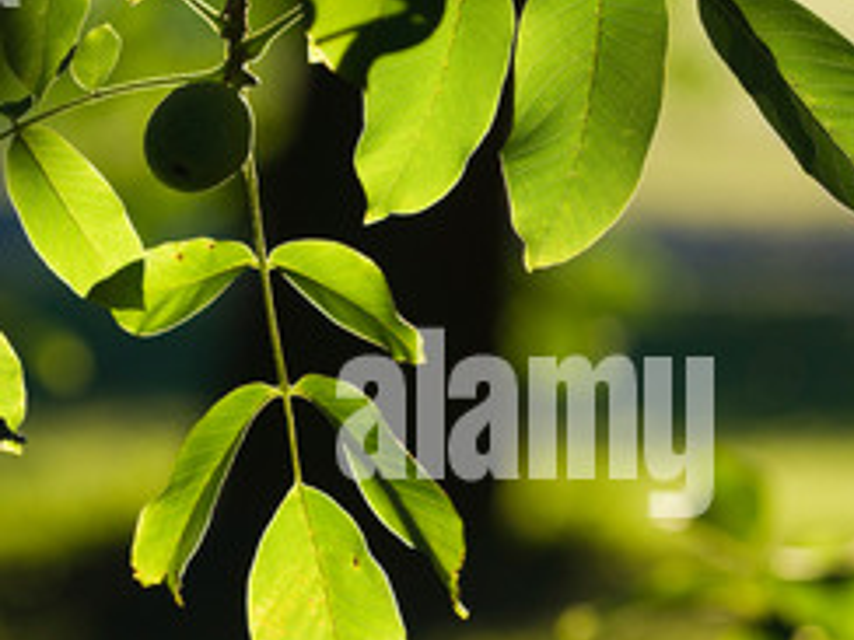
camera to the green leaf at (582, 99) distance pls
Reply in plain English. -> 1.124 metres, roughly.
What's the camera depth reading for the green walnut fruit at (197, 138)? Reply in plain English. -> Depth: 1.094 metres.
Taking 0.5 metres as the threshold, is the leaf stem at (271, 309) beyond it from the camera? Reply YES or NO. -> YES
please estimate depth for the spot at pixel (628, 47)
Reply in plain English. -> Roughly 1.121 metres.
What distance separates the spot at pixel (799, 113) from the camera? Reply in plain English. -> Around 1.069 metres.
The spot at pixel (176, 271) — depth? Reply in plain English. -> I'd estimate 1.172 metres.
